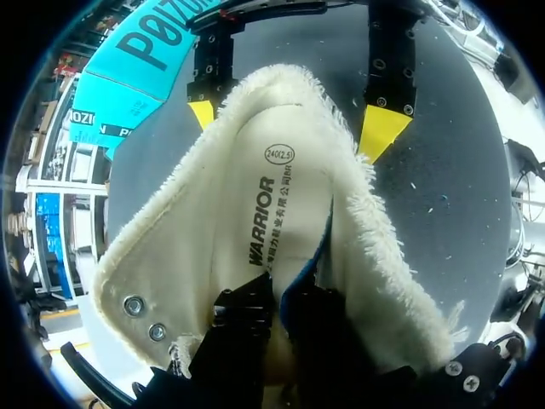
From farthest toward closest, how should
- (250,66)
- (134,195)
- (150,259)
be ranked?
(134,195)
(250,66)
(150,259)

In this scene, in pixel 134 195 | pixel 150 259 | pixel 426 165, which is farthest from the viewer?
pixel 134 195

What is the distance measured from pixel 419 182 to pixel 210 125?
0.121m

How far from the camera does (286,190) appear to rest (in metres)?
0.096

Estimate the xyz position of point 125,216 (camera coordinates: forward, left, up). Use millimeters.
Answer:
(227, 262, -11)

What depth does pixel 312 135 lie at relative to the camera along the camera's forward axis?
3.50 inches

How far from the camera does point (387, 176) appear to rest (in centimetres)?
9.1

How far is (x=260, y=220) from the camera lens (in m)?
0.101

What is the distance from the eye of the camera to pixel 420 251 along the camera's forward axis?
0.082 metres

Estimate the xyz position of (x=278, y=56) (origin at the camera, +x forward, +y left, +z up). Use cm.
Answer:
(12.1, -0.1, 14.1)

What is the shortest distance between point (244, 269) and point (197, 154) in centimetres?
7.1

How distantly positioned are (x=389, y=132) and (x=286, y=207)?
6.3 centimetres

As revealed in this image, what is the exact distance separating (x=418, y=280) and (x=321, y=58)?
0.178m

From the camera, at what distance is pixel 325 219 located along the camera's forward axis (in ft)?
0.289

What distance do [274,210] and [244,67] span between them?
14.8 centimetres

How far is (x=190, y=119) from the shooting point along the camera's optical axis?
0.159 metres

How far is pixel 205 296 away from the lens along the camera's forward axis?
9.4 cm

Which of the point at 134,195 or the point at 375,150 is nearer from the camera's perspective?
the point at 375,150

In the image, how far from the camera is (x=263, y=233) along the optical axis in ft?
0.330

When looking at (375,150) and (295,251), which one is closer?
(375,150)

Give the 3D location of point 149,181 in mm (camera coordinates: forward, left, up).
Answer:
(188, 167, 37)

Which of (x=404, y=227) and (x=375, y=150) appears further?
(x=404, y=227)

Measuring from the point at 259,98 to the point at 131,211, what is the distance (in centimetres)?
26.4
